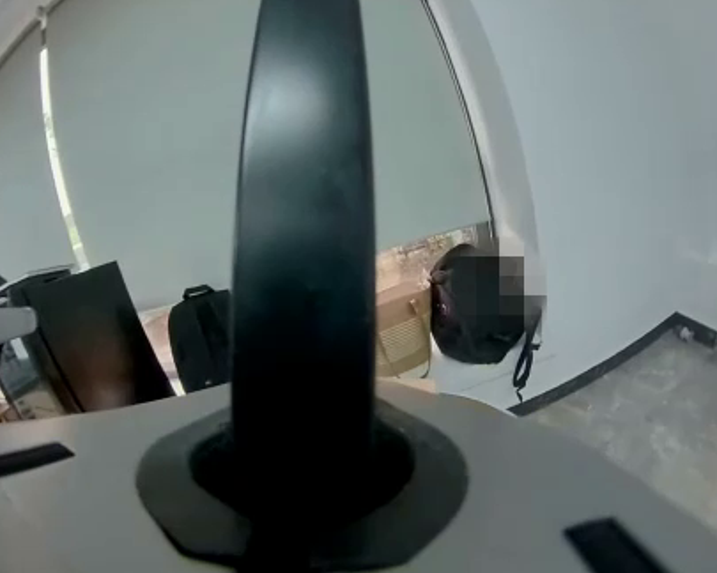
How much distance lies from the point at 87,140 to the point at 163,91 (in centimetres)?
45.8

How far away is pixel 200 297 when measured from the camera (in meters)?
0.892

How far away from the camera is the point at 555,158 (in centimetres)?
70.6

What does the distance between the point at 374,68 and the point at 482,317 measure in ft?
2.909

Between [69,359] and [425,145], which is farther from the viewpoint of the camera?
[425,145]

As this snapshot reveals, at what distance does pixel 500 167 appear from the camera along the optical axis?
0.840 m

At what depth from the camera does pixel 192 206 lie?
86.1 cm

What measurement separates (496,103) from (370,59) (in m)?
0.457

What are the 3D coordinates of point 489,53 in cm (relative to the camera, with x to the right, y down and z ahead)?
(43.2, -67.0, 60.5)

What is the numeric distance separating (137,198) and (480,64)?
137.6 cm

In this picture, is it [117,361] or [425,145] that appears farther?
[425,145]

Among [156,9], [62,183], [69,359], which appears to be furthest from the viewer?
[62,183]

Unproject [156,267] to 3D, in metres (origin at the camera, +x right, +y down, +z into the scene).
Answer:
(-0.832, -0.051, 0.924)

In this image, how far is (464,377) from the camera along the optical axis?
0.951m

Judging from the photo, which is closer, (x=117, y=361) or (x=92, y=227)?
(x=117, y=361)

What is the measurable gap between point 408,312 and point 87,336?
0.988 metres

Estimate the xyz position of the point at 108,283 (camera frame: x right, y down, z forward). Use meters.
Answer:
(-0.794, 0.024, 0.647)

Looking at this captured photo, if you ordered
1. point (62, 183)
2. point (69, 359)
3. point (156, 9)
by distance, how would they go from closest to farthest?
1. point (69, 359)
2. point (156, 9)
3. point (62, 183)

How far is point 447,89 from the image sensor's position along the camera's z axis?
2.656 ft

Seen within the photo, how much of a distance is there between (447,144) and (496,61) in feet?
1.076

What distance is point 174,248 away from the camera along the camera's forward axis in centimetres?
90.7

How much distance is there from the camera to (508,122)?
2.276 feet

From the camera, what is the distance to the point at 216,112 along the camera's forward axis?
0.759 m
